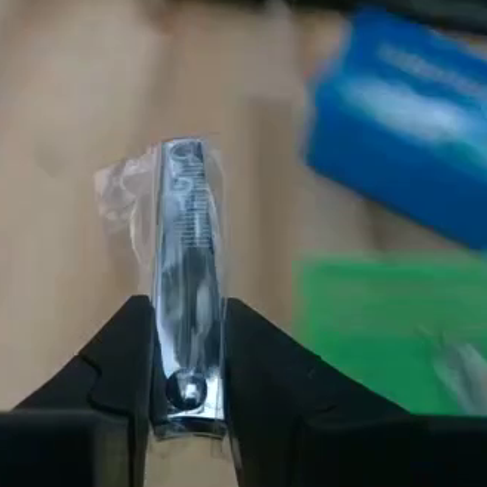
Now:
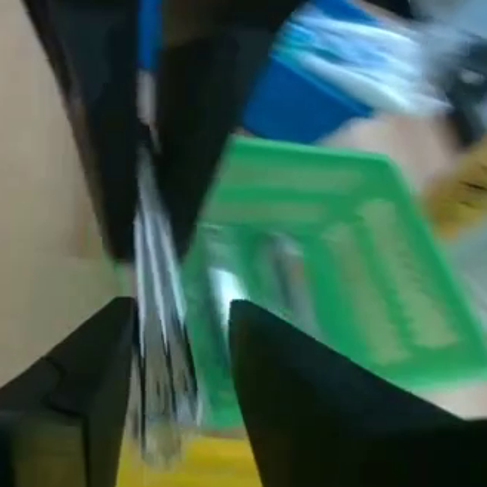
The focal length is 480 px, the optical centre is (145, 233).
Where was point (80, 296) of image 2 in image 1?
hidden
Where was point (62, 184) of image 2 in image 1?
[242, 293]
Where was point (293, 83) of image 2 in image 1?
[481, 188]
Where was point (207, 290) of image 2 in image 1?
hidden
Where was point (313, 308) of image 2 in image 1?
out of view
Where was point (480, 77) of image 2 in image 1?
out of view
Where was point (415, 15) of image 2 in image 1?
out of view
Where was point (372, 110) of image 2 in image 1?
out of view
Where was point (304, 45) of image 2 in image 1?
out of view
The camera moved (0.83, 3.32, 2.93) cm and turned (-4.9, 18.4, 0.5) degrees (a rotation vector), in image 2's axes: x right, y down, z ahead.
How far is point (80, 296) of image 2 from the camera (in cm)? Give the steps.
In image 1: hidden, so can't triangulate
Depth by eye ≈ 20.7 cm
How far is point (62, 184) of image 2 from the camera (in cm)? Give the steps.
In image 1: (242, 293)
Lens distortion: small
Corrected for the turn = (242, 293) rotated by (4.9, -18.4, -0.5) degrees = (86, 251)
Shift in y = 251 − 184 = 67 px
Pixels from centre = 251 − 233 = 18 px
Depth = (focal length × move down − pixels from centre × move ahead) ÷ shift = (480 × 3.32 − 18 × 2.93) ÷ 67 = (1593.6 − 52.74) ÷ 67 = 1540.86 ÷ 67 = 23.0 cm
